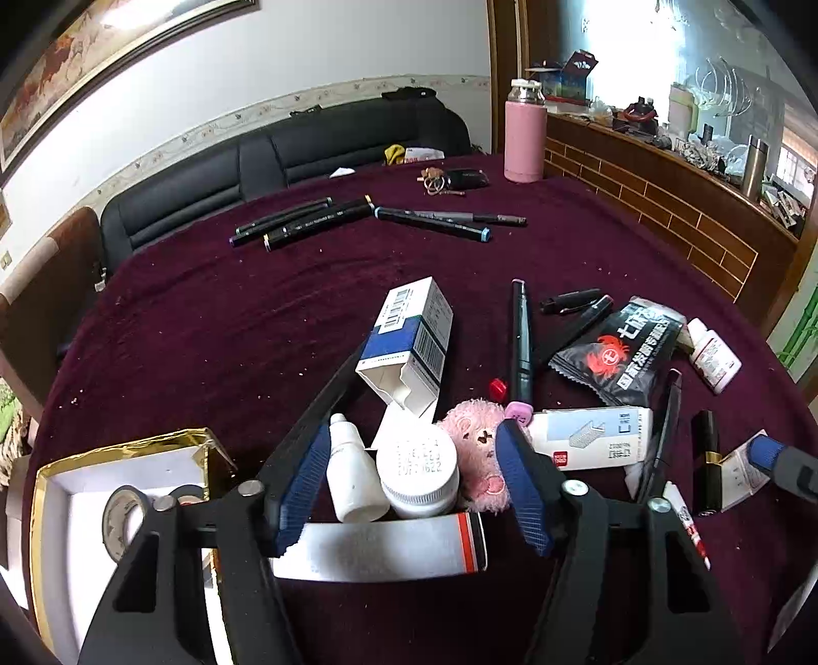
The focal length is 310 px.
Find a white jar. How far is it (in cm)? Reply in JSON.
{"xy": [421, 472], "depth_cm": 10.3}
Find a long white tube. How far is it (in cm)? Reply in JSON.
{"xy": [378, 554], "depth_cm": 10.6}
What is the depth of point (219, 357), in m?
0.225
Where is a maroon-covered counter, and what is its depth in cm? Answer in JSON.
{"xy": [214, 327], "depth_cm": 25.2}
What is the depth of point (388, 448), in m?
0.110
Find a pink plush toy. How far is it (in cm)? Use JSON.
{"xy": [478, 450], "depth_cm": 13.6}
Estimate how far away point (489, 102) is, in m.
1.305
